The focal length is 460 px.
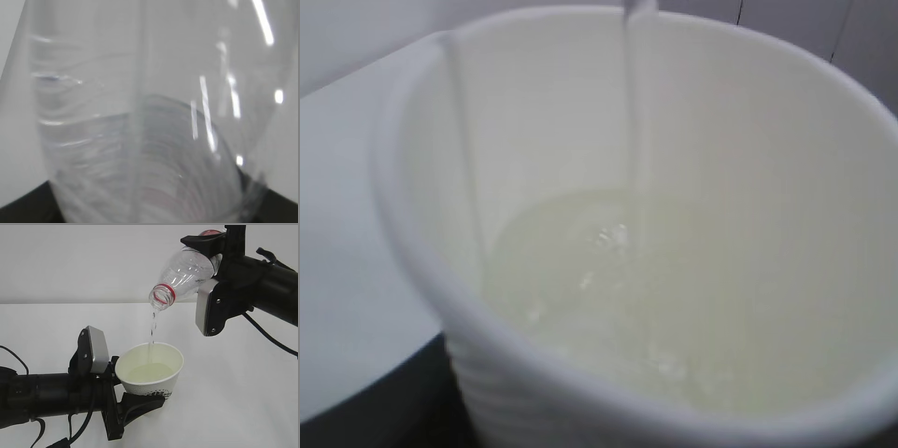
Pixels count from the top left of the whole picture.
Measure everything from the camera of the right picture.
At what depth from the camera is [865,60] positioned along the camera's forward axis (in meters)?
1.32

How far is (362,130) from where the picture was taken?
422 millimetres

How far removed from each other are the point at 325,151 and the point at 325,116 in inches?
2.66

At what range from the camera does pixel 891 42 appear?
4.190 ft

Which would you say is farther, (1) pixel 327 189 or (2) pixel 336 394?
(1) pixel 327 189

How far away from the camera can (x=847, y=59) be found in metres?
1.34

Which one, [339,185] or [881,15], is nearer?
[339,185]

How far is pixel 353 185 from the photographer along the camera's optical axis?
35.5cm

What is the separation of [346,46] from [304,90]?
77 millimetres

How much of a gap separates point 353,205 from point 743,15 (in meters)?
1.29

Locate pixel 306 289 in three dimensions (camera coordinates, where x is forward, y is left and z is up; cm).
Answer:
(27.2, 17.2, -4.7)

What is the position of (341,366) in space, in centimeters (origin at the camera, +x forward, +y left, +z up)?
(23.4, 13.0, -8.0)

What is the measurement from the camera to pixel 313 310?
0.854 feet

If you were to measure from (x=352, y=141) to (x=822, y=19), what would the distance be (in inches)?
51.79

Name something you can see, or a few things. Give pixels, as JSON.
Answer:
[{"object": "water", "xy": [618, 281]}, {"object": "paper cup", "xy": [767, 140]}]

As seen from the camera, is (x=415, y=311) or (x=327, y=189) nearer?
(x=415, y=311)

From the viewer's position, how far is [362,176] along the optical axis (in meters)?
0.36

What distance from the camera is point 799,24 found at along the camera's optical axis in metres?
1.32
